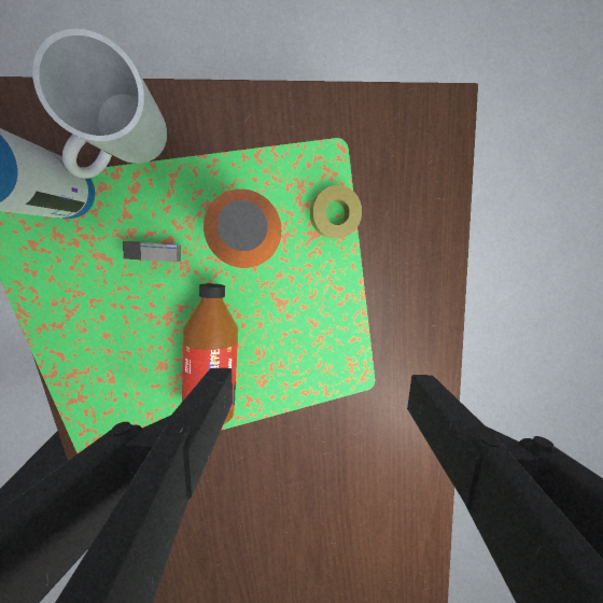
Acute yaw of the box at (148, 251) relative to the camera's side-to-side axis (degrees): 4
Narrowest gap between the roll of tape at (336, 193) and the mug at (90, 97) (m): 0.185
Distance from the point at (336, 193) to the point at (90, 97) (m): 0.279
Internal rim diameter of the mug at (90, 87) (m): 0.072
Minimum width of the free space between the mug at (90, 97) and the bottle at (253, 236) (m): 0.094
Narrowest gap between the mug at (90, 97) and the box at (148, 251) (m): 0.068
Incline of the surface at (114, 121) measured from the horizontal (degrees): 0
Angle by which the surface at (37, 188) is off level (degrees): 90
